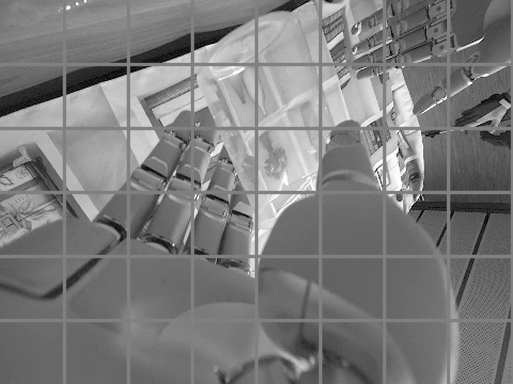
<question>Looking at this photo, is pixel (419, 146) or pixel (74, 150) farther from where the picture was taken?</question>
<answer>pixel (419, 146)</answer>
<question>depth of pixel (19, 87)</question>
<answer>0.316 meters</answer>
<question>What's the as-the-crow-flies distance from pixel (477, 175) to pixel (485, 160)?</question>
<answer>0.118 meters</answer>
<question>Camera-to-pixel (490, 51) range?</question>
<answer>0.296 meters</answer>
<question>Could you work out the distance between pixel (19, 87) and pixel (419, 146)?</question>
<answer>1.283 meters</answer>
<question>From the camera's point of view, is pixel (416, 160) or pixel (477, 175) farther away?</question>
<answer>pixel (477, 175)</answer>
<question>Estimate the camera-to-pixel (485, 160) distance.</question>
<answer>1.728 meters</answer>
